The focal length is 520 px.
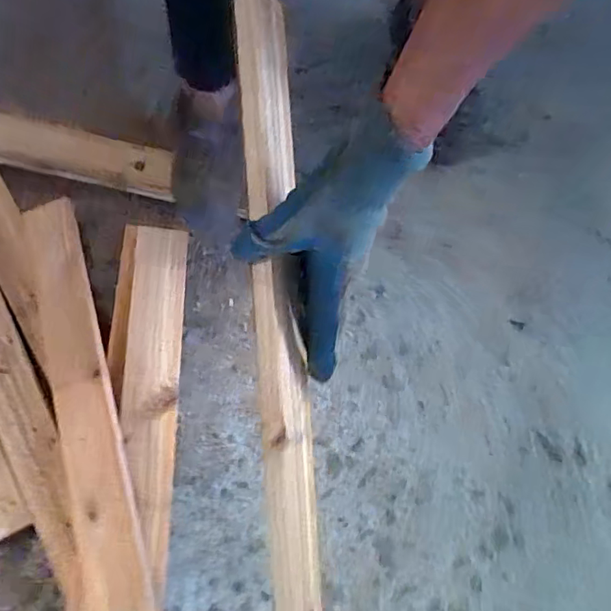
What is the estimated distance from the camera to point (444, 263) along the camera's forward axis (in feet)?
2.278

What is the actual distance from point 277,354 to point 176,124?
1.520 ft

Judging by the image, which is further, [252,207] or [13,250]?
[13,250]

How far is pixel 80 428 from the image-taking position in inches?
20.69

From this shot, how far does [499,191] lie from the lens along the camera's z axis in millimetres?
730

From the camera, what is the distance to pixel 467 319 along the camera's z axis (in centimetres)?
66.5

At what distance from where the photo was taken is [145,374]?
57.2 centimetres

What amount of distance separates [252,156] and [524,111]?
510 millimetres

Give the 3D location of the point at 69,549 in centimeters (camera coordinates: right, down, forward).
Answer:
(-25.2, 26.1, 50.0)

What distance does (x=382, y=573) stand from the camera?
553mm

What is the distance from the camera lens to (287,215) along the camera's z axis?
1.156ft

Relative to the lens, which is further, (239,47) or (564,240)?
(564,240)

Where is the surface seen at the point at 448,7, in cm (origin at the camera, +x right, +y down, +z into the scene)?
(7.2, -15.2, 31.1)

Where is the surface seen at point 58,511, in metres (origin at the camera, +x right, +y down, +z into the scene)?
(-0.271, 0.226, 0.518)

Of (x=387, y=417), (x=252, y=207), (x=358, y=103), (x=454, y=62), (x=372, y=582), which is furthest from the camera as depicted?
(x=358, y=103)

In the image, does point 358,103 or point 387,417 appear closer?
point 387,417

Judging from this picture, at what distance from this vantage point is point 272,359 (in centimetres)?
37.3

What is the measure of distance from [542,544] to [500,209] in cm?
40.9

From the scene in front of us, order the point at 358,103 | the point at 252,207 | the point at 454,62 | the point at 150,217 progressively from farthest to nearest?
the point at 358,103 → the point at 150,217 → the point at 252,207 → the point at 454,62

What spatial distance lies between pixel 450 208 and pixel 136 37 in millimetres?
485

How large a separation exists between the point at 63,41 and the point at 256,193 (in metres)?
0.581

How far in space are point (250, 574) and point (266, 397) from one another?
0.291 m

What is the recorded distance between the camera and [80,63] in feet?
2.510
